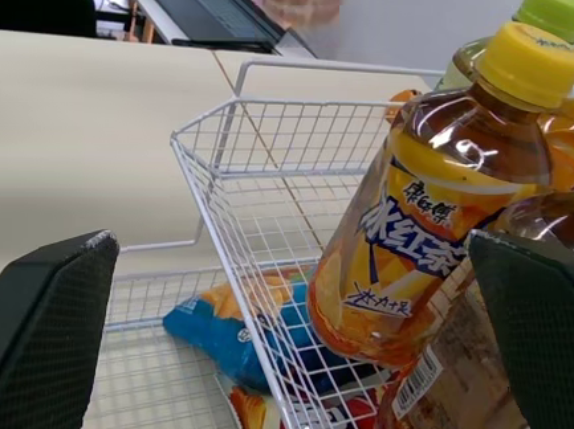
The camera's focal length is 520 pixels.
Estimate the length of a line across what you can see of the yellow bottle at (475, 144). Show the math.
Actual size ≈ 14.9 cm
Endpoints: (323, 342), (558, 38)
Apparent size = √((558 - 323)² + (342 - 38)²) = 384 px
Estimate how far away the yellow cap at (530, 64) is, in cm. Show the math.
Actual size ≈ 2.8 cm
Endpoints: (490, 42), (571, 86)
Apparent size = √((571 - 490)² + (86 - 42)²) = 92 px
Depth = focal length · actual size / apparent size = 520 · 2.8 / 92 = 15.8 cm
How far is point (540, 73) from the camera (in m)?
0.158
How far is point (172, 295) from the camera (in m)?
0.413
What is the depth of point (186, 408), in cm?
34.2
